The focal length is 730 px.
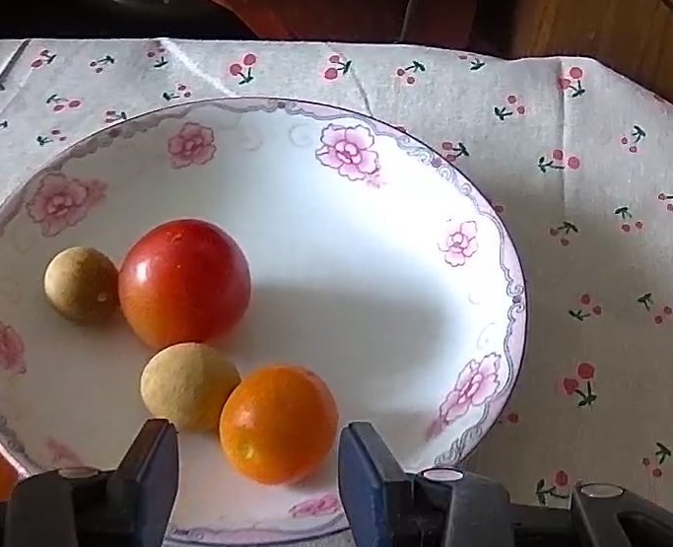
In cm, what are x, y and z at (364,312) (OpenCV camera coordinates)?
(1.0, 1.4, 25.6)

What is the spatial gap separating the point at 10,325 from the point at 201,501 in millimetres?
89

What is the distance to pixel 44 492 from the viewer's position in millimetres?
87

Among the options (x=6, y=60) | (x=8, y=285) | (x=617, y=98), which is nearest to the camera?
(x=8, y=285)

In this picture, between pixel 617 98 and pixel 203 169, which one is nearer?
pixel 203 169

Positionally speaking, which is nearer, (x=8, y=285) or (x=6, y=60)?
(x=8, y=285)

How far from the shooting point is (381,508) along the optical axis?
102 millimetres

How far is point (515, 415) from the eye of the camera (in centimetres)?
23.8

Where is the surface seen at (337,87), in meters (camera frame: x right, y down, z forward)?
(0.001, -0.087, 0.338)

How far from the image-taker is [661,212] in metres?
0.300

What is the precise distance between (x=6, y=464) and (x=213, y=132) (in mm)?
155

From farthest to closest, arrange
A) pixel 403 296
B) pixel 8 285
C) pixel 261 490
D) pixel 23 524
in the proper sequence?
pixel 403 296
pixel 8 285
pixel 261 490
pixel 23 524

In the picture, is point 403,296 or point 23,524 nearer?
point 23,524

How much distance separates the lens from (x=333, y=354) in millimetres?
245

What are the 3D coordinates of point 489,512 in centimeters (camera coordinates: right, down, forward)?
(2.0, 3.0, 8.8)

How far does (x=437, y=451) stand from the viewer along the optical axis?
0.196m

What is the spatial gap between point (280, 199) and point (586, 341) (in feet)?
0.424

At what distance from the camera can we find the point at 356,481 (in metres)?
0.118

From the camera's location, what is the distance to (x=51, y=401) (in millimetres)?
215

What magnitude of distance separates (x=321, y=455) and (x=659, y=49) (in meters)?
0.258

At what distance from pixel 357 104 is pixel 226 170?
79 millimetres

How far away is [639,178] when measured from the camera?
30.7 cm

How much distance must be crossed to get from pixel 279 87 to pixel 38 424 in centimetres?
20.4
